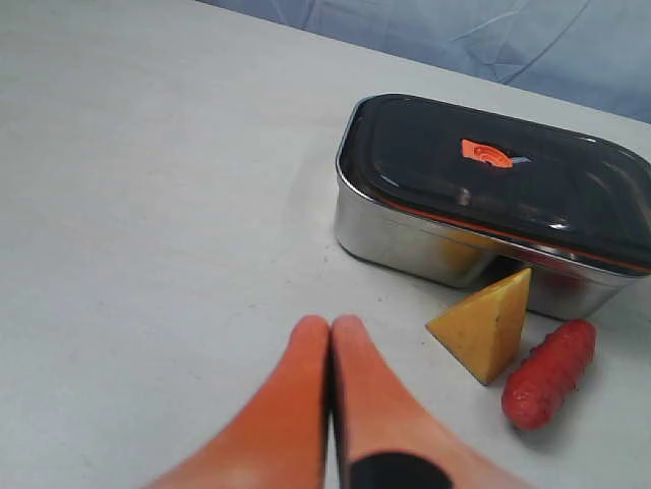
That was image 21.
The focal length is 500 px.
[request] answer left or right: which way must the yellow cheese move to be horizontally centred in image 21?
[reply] left
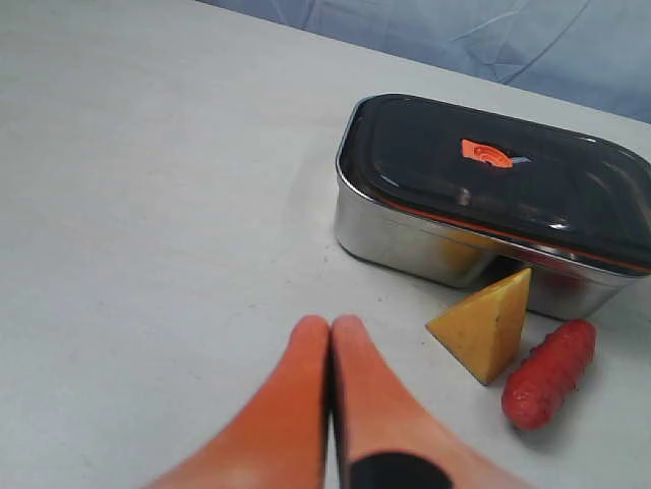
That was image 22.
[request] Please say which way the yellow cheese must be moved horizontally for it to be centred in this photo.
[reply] left
